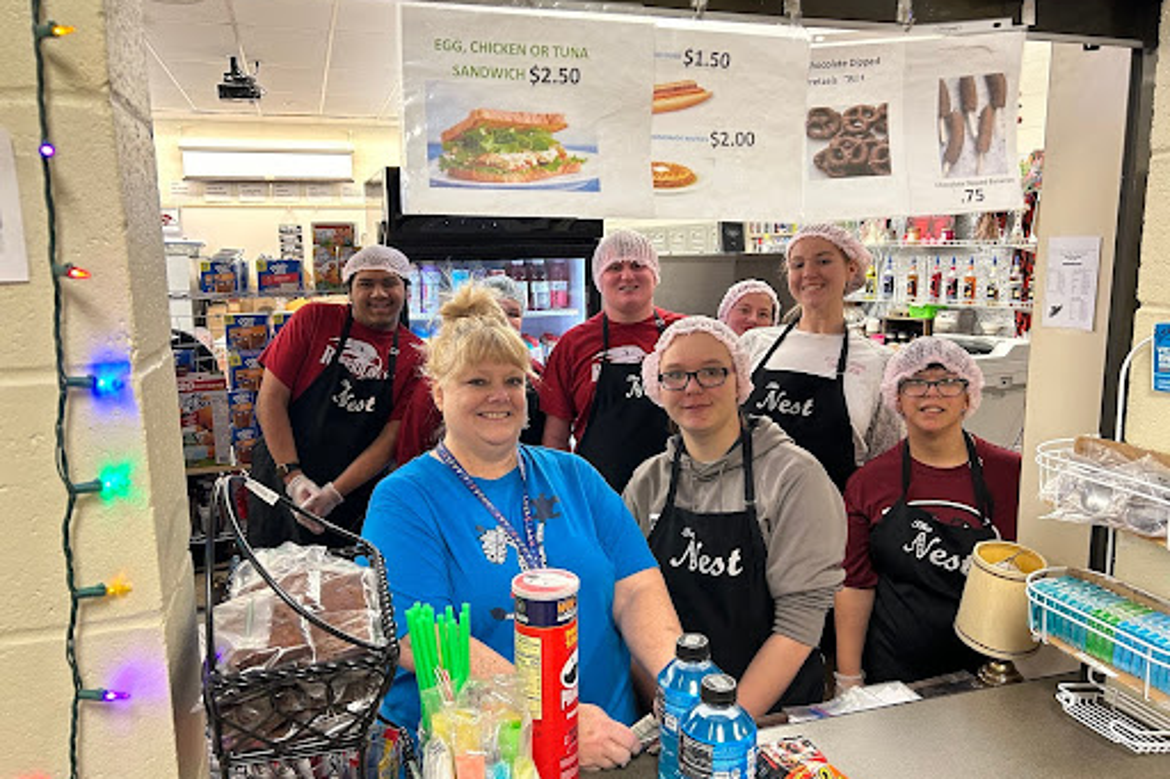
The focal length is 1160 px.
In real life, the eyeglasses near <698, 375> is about 15 cm long.
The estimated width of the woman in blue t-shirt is 41 cm.
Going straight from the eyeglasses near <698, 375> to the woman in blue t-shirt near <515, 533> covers 59 cm.
